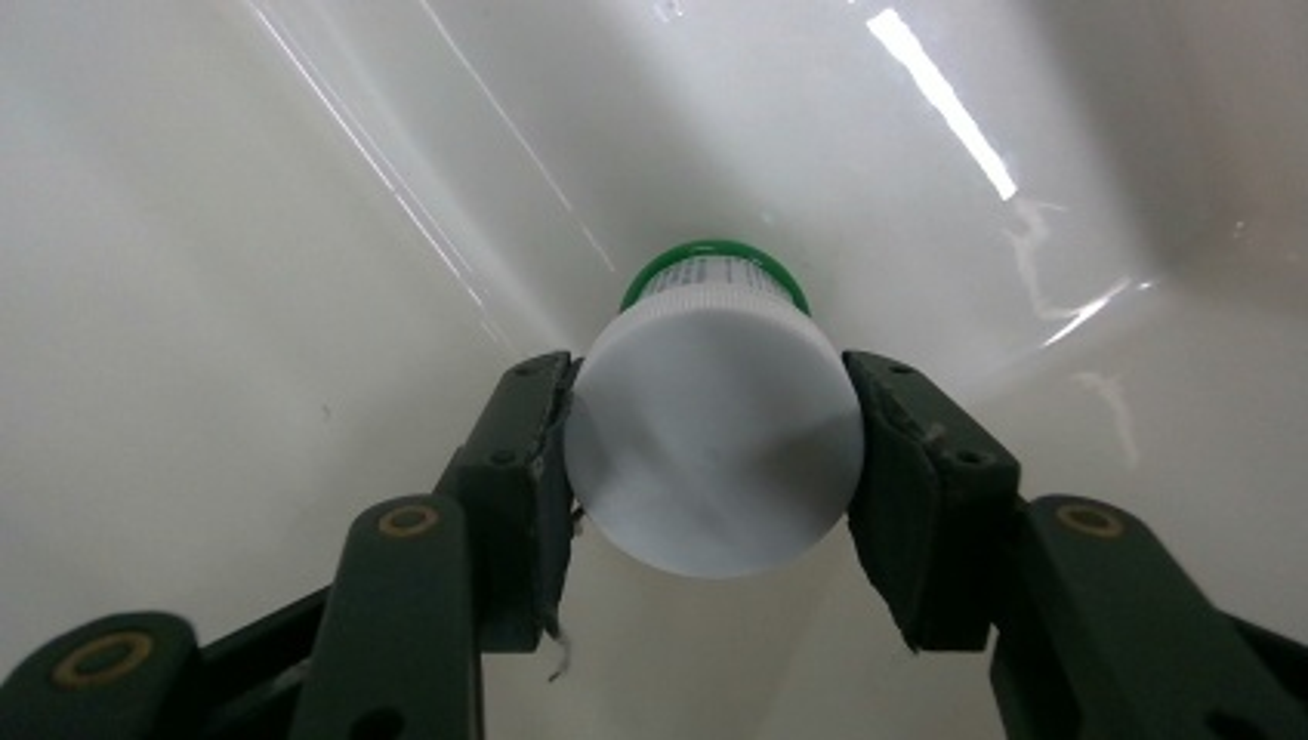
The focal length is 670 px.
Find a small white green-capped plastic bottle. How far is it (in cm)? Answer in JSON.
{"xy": [714, 427], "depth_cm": 7.9}
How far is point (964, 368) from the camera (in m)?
0.153
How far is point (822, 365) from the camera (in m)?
0.078
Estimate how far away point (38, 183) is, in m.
0.094
